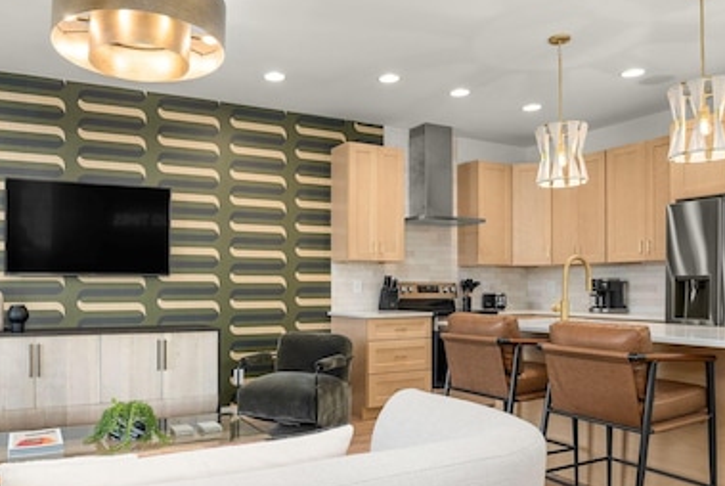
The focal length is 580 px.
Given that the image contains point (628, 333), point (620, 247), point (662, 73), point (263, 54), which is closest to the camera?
point (628, 333)

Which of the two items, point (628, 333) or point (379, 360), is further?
point (379, 360)

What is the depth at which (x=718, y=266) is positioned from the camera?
15.2ft

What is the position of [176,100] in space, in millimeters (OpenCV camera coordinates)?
(-1561, -1179, 4828)

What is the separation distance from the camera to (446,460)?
1334mm

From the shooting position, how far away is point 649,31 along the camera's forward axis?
3.96 metres

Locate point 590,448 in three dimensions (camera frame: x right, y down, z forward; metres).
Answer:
(1.22, 1.13, 3.29)

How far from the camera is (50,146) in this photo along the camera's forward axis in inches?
170

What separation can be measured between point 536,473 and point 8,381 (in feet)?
11.7

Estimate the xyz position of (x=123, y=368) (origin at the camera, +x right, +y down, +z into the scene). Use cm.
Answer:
(-176, 92, 404)

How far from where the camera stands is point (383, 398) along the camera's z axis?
487cm

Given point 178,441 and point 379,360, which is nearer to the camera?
point 178,441

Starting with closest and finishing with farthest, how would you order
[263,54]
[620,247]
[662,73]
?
[263,54], [662,73], [620,247]

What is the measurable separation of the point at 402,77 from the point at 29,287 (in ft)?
10.6

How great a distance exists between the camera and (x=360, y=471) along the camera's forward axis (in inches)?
48.6

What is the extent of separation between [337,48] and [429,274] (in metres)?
2.78

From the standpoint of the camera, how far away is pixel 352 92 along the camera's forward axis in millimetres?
4898

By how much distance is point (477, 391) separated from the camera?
316 centimetres

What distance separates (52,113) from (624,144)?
5.10m

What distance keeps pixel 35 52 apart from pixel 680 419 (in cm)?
428

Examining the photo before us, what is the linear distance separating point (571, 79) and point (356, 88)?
161cm

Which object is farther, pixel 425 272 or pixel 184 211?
pixel 425 272

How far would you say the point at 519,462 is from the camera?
4.72 ft
